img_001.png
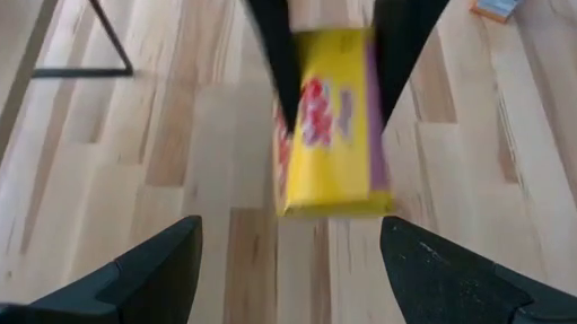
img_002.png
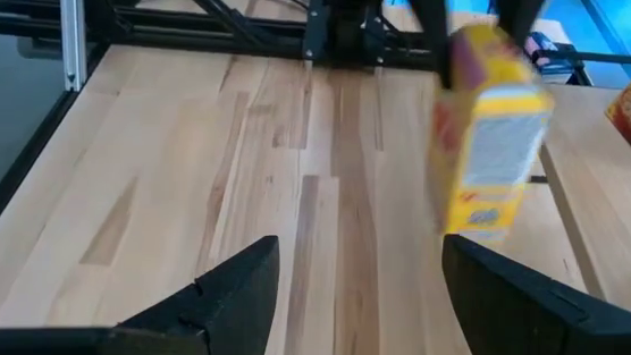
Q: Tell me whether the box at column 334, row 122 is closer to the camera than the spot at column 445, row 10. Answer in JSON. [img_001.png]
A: {"estimate": true}
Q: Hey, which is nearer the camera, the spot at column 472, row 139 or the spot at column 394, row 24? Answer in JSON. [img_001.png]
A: {"estimate": "spot at column 394, row 24"}
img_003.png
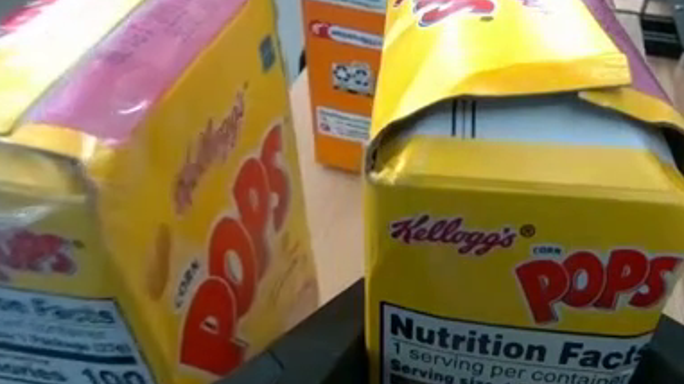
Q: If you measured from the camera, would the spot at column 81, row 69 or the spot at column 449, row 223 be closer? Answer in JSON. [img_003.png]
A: {"estimate": "spot at column 449, row 223"}
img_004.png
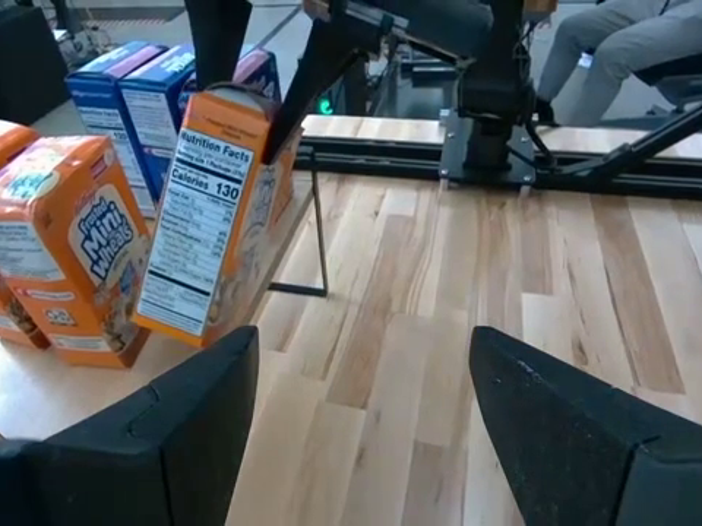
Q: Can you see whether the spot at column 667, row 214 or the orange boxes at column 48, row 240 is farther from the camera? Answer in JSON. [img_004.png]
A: {"estimate": "spot at column 667, row 214"}
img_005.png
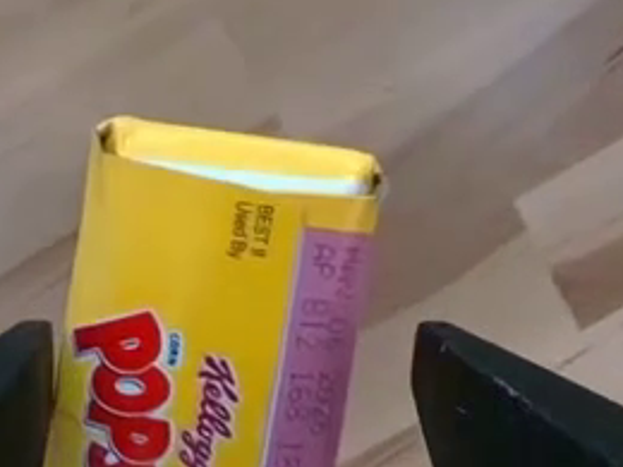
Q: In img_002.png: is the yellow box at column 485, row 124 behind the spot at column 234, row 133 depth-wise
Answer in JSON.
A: {"estimate": false}
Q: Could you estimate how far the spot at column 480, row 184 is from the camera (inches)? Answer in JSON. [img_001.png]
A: {"estimate_in": 13.8}
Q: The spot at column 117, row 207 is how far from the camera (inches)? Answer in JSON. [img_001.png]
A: {"estimate_in": 12.9}
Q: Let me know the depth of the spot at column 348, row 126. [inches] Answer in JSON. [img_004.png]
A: {"estimate_in": 32.1}
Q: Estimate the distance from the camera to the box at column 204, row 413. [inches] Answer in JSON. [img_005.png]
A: {"estimate_in": 3.9}
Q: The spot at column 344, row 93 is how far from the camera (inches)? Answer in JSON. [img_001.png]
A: {"estimate_in": 5.2}
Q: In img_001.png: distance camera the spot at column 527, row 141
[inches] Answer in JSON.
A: {"estimate_in": 14.6}
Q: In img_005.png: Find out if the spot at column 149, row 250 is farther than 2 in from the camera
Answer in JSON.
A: {"estimate": true}
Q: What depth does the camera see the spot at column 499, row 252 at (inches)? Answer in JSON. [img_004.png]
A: {"estimate_in": 22.4}
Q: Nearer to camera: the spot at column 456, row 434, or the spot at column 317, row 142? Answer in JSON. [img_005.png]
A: {"estimate": "spot at column 456, row 434"}
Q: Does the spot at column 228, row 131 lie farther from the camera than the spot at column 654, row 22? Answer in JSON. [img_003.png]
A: {"estimate": false}
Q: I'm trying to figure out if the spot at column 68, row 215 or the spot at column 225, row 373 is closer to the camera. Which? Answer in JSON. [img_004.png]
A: {"estimate": "spot at column 225, row 373"}
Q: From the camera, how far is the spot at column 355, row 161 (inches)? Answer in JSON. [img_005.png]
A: {"estimate_in": 4.1}
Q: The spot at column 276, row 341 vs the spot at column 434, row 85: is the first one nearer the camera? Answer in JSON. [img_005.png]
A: {"estimate": true}
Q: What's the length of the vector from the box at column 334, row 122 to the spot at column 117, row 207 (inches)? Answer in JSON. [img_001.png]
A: {"estimate_in": 10.6}
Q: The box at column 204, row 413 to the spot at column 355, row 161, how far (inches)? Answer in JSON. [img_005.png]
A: {"estimate_in": 1.5}
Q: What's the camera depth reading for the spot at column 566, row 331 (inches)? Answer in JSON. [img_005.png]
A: {"estimate_in": 9.7}
